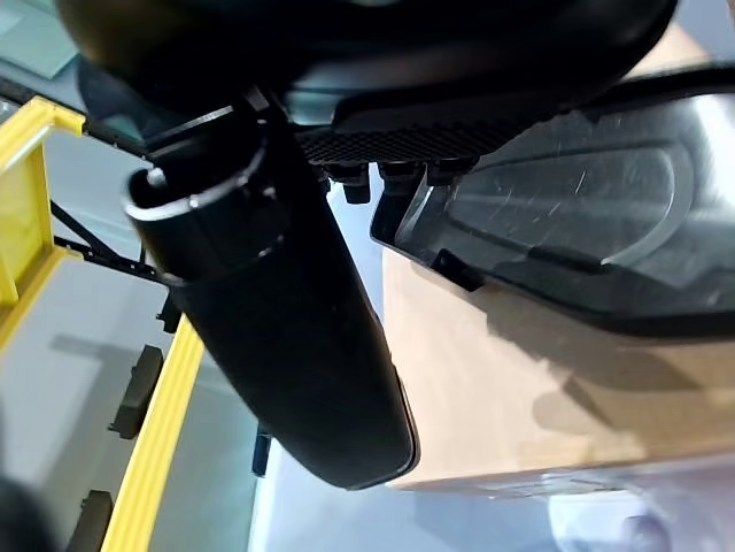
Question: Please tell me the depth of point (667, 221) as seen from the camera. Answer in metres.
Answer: 0.146

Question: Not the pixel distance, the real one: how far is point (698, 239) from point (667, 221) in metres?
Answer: 0.015

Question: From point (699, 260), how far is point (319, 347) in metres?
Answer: 0.154

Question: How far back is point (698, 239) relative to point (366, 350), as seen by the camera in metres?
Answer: 0.065

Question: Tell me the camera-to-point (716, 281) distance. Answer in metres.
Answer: 0.126

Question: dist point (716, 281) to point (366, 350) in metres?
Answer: 0.140

